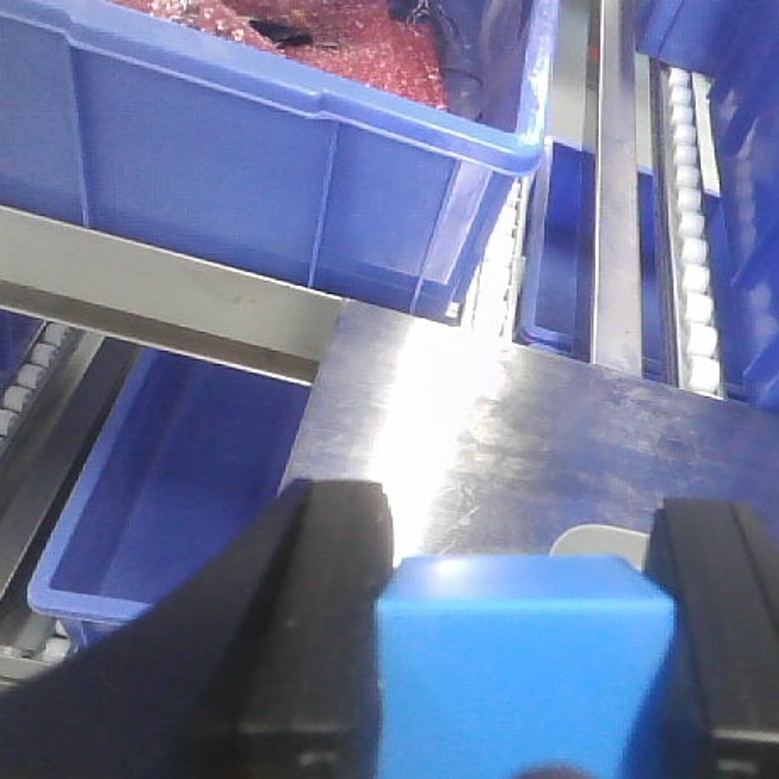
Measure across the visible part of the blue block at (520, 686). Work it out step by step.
Real size: about 3.0 cm
Edge pixels: (382, 684), (652, 689)
Apparent size = sqrt((652 - 382)^2 + (689 - 684)^2) = 270 px
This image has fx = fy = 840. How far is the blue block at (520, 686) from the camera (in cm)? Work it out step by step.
Depth = focal length * real size / apparent size = 840 * 3.0 / 270 = 9.3 cm
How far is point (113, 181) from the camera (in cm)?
48.6
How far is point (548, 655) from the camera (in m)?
0.091
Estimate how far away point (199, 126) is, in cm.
44.7
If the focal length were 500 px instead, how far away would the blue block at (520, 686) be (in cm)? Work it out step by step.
Depth = focal length * real size / apparent size = 500 * 3.0 / 270 = 5.6 cm
